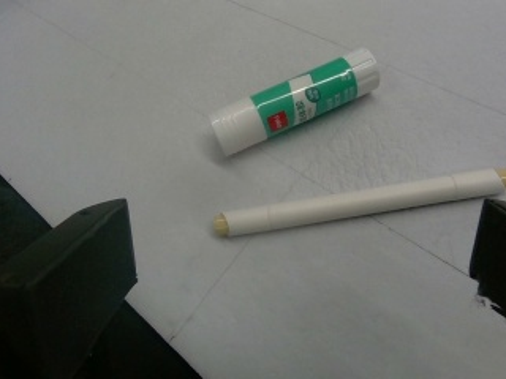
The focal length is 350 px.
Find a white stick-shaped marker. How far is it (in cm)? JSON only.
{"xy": [362, 199], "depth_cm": 17.1}
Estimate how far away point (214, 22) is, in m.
0.255
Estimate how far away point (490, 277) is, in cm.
8.5
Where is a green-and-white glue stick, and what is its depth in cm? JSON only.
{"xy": [294, 103], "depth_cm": 18.6}
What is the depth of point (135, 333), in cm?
16.7
